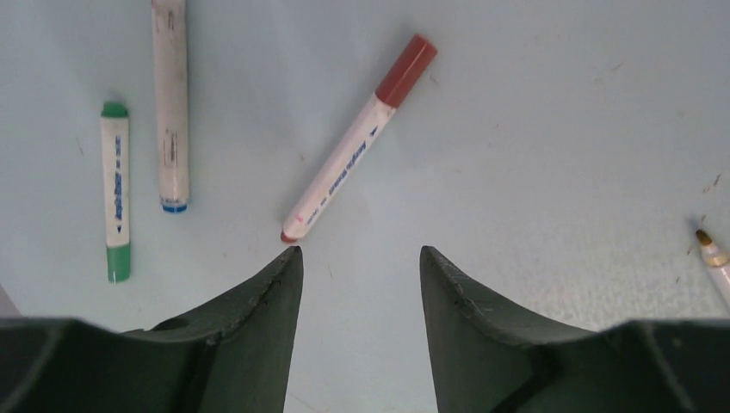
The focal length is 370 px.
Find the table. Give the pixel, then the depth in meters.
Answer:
(534, 129), 0.158 meters

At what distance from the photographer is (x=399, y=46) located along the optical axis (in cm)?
16.0

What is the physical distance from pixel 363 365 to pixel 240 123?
0.161 meters

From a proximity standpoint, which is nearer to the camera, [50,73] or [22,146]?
[50,73]

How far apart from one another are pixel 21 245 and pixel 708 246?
0.428m

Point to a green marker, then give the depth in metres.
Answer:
(117, 194), 0.224 metres

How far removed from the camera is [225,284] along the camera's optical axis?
239mm

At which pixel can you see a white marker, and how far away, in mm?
(339,175), 181 mm

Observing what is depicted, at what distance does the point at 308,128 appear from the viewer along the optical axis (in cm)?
18.5

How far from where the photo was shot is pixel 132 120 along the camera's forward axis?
0.212 metres

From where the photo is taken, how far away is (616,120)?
0.148 m

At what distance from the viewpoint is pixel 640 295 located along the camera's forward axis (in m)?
0.170

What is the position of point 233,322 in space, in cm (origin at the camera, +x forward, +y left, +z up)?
(7.5, 2.7, -2.3)

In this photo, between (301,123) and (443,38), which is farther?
(301,123)

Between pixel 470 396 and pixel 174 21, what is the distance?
0.195 m

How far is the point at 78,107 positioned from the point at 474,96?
0.227 meters

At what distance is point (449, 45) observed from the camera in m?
0.155

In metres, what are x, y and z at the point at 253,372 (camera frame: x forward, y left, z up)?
(0.082, 0.025, -0.037)

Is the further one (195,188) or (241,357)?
(195,188)

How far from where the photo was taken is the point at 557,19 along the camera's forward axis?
0.142m
